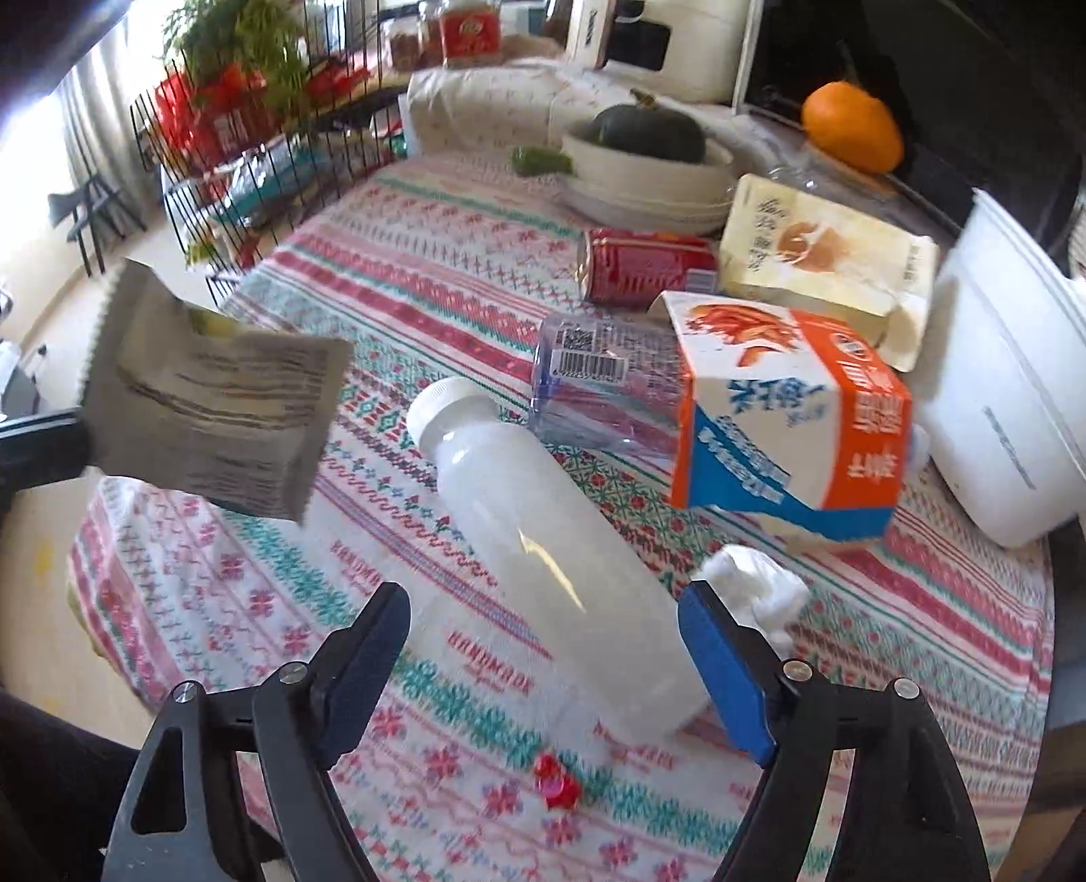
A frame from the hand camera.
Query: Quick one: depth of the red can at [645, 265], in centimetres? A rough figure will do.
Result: Around 22 cm.
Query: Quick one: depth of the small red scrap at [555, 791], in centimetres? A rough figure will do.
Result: Around 13 cm.
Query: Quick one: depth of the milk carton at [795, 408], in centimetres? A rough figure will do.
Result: Around 15 cm.
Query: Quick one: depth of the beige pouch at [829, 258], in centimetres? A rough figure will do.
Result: Around 20 cm.
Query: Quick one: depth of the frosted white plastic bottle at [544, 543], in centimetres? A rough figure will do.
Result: Around 14 cm.
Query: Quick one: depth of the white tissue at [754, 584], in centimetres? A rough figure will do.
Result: Around 13 cm.
